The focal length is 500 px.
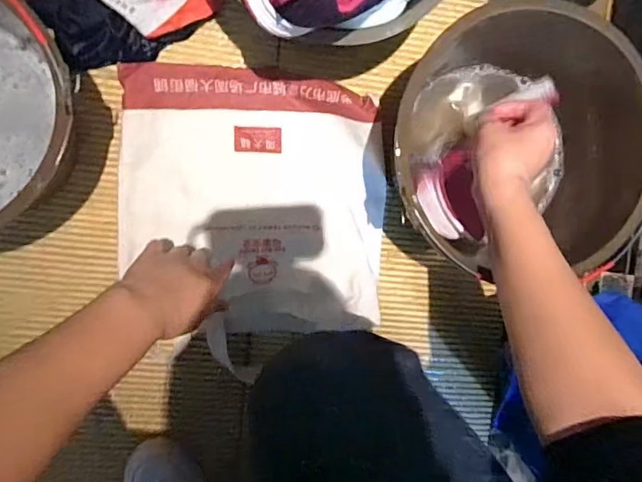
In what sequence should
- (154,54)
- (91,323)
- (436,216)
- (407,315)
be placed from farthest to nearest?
(407,315) > (154,54) > (436,216) > (91,323)

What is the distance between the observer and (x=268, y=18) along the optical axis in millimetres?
415

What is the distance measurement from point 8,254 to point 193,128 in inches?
10.37

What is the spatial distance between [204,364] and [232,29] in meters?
0.42

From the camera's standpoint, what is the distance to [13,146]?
502 mm

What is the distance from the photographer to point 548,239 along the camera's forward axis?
1.347ft

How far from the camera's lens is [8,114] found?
19.60 inches

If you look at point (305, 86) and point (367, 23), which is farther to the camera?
point (305, 86)

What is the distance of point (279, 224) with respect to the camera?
2.043 feet

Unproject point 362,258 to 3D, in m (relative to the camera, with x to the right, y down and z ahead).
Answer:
(0.053, 0.022, 0.640)

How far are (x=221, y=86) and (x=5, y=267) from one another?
0.34 metres

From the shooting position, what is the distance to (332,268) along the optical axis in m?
0.63

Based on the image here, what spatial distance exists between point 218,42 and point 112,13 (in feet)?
0.40

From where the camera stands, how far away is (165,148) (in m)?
0.60

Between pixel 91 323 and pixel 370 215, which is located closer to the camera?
pixel 91 323

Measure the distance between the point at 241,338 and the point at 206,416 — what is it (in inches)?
4.16

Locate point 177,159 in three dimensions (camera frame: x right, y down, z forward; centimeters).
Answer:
(-17.4, -9.9, 60.3)

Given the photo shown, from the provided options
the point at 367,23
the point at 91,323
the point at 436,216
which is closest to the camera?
the point at 91,323

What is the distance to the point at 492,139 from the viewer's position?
0.47 m

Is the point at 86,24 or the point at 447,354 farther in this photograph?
the point at 447,354

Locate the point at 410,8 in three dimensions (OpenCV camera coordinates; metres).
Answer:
(0.086, -0.222, 0.473)

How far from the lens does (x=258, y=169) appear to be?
2.045ft

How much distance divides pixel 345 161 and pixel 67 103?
0.33 meters
